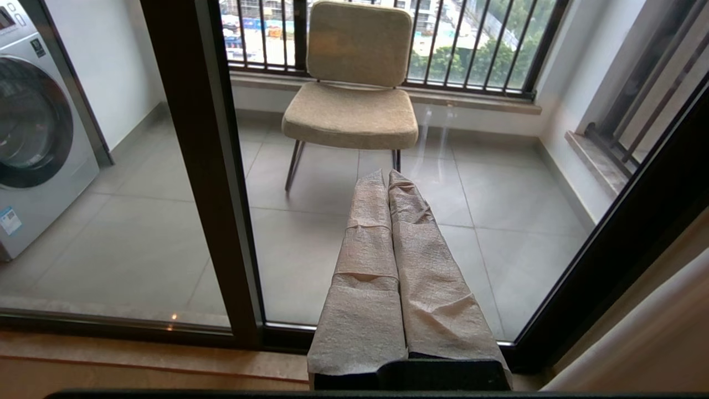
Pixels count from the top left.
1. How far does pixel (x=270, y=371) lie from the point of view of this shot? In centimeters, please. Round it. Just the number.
111
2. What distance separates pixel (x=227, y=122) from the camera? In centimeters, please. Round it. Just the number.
68
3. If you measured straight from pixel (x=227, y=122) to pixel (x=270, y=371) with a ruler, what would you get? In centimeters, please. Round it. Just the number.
78
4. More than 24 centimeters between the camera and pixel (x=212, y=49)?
Yes.
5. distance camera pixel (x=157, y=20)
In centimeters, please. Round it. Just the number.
53
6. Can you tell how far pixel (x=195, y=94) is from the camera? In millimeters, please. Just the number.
603
